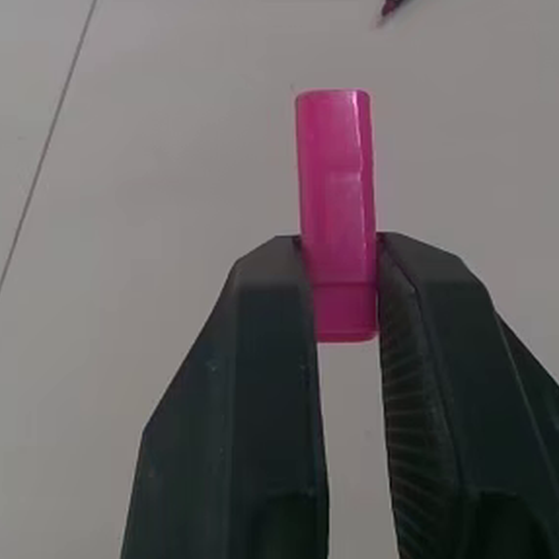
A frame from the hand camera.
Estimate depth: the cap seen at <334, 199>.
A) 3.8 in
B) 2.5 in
A) 3.8 in

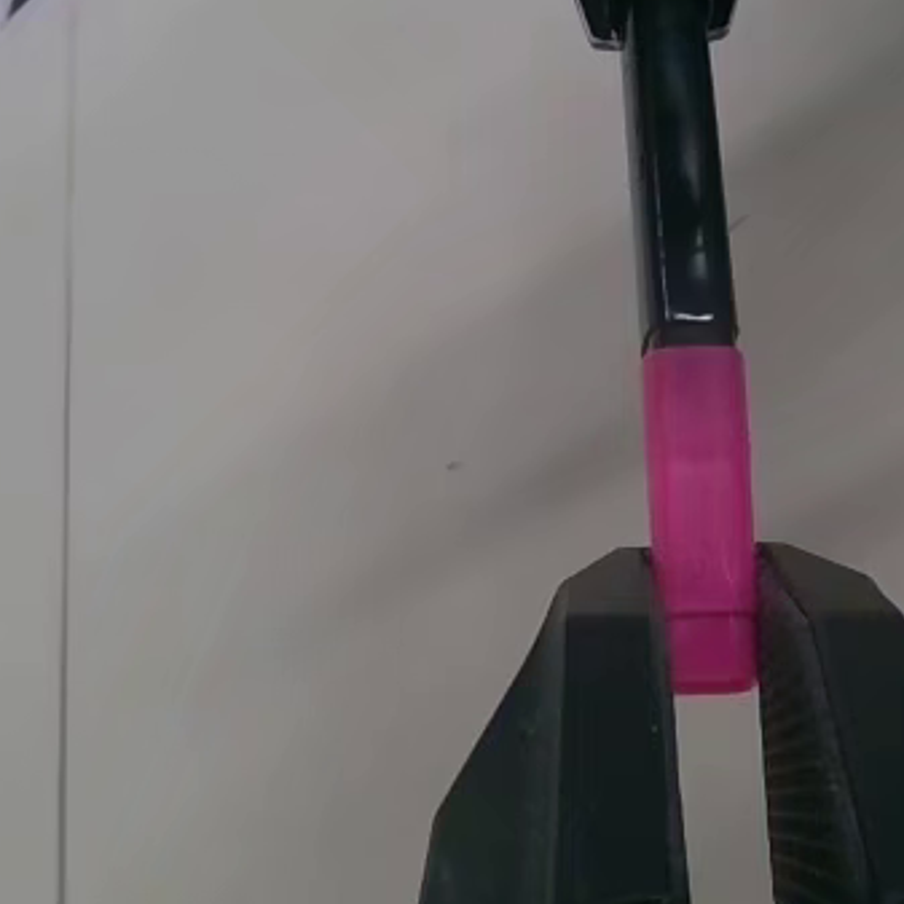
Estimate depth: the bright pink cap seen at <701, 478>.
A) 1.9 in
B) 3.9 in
B) 3.9 in

